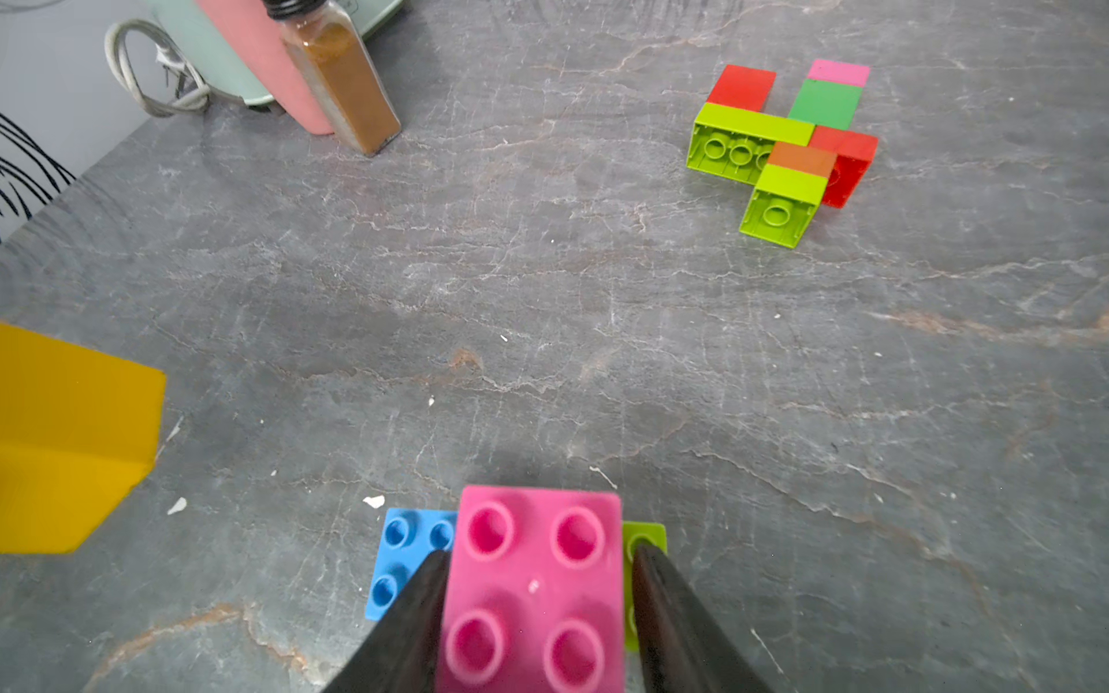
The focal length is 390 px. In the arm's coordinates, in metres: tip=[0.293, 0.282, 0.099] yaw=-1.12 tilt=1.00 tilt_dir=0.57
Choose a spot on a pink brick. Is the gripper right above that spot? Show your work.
Pink brick: pixel (535, 587)
Where the gripper would land: (545, 566)
Error right in the picture ≈ 0.003 m
Error up in the picture ≈ -0.005 m
Picture right, in the arm's axes = (cos(yaw), sin(yaw)) = (cos(-1.12), sin(-1.12)) = (0.436, -0.900)
Picture up, in the arm's axes = (-sin(yaw), cos(yaw)) = (0.900, 0.436)
Move = error right × picture right + error up × picture up = 0.003 × (0.436, -0.900) + (-0.005) × (0.900, 0.436) = (-0.003, -0.005) m
Goal = tip + move = (0.293, 0.282) + (-0.003, -0.005) = (0.290, 0.277) m
Length of the move = √((-0.003)² + (-0.005)²) = 0.006 m
Lined up (within 0.02 m)? 0.006 < 0.02, so yes
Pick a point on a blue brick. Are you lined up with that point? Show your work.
Blue brick: pixel (399, 558)
Where the gripper would land: (545, 566)
Error right in the picture ≈ -0.052 m
Error up in the picture ≈ 0.002 m
Picture right, in the arm's axes = (cos(yaw), sin(yaw)) = (cos(-1.12), sin(-1.12)) = (0.436, -0.900)
Picture up, in the arm's axes = (-sin(yaw), cos(yaw)) = (0.900, 0.436)
Move = error right × picture right + error up × picture up = -0.052 × (0.436, -0.900) + 0.002 × (0.900, 0.436) = (-0.021, 0.048) m
Goal = tip + move = (0.293, 0.282) + (-0.021, 0.048) = (0.272, 0.330) m
Length of the move = √((-0.021)² + 0.048²) = 0.052 m
Lined up (within 0.02 m)? 0.052 ≥ 0.02, so no
